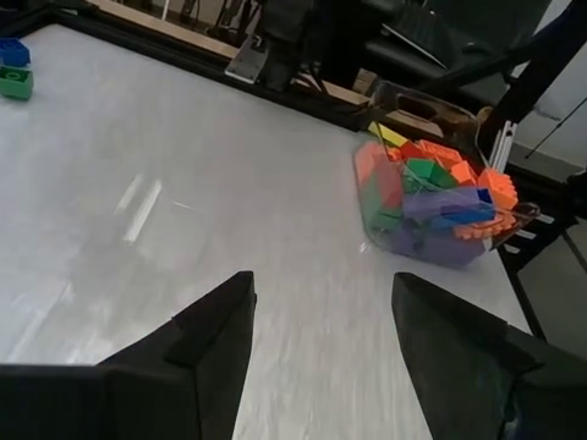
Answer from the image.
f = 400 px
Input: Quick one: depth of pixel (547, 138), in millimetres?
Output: 3427 millimeters.
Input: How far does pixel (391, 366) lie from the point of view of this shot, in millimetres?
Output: 360 millimeters.
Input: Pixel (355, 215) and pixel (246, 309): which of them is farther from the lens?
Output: Pixel (355, 215).
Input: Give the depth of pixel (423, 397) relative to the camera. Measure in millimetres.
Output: 87 millimeters.
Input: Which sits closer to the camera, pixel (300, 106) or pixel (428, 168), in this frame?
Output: Pixel (428, 168).
